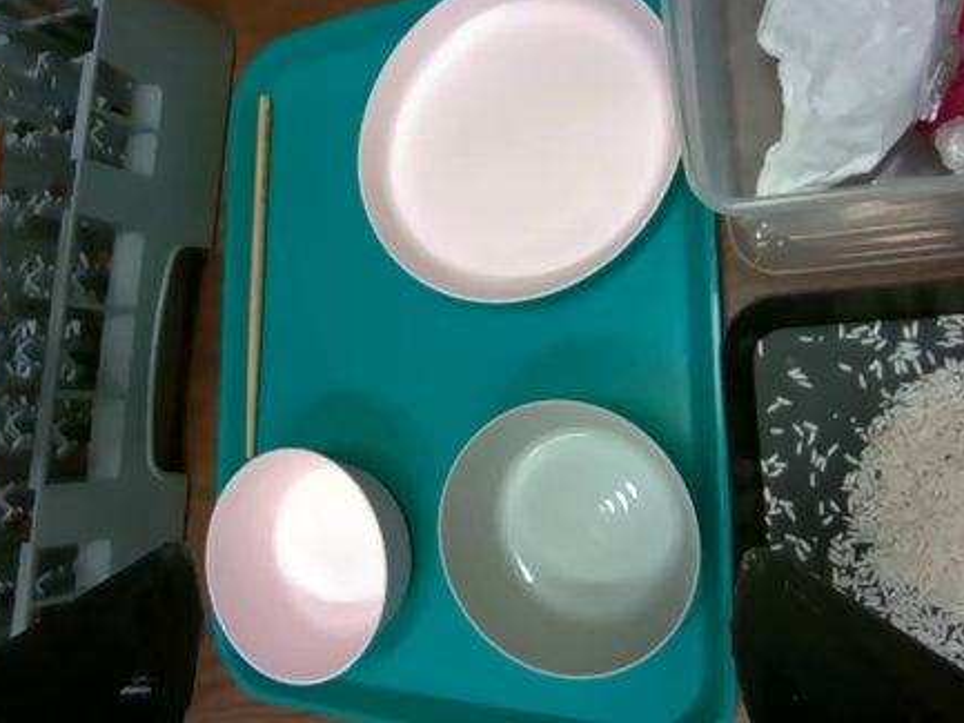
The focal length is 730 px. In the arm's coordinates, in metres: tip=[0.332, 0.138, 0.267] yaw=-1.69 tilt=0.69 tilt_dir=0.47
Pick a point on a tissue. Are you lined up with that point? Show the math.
Tissue: at (844, 45)
Spot straight below the gripper: (707, 465)
Offset right in the image ≈ 0.065 m
Offset up in the image ≈ 0.179 m
Image right, in the arm's axes = (cos(yaw), sin(yaw)) = (cos(-1.69), sin(-1.69)) = (-0.119, -0.993)
Image up, in the arm's axes = (-sin(yaw), cos(yaw)) = (0.993, -0.119)
Move = offset right · image right + offset up · image up = 0.065 · (-0.119, -0.993) + 0.179 · (0.993, -0.119) = (0.170, -0.086) m
New position = tip + move = (0.332, 0.138) + (0.170, -0.086) = (0.502, 0.052) m
Length of the move = √(0.170² + (-0.086)²) = 0.191 m
Lined up (within 0.02 m)? 0.191 ≥ 0.02, so no
